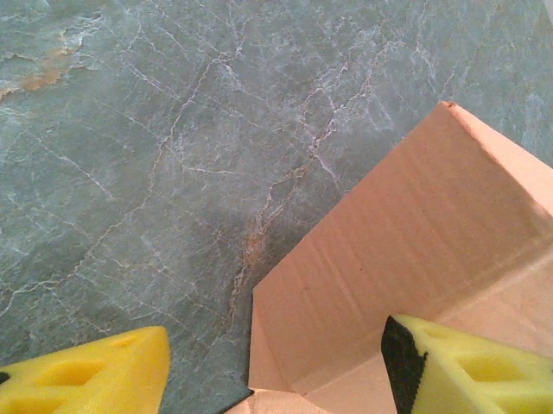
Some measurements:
distance from camera to the tabletop at (174,129): 138mm
which nearer the spot at (218,144) vs the spot at (85,73): The spot at (85,73)
distance from the spot at (98,97) to the tabletop at (174,129): 29mm
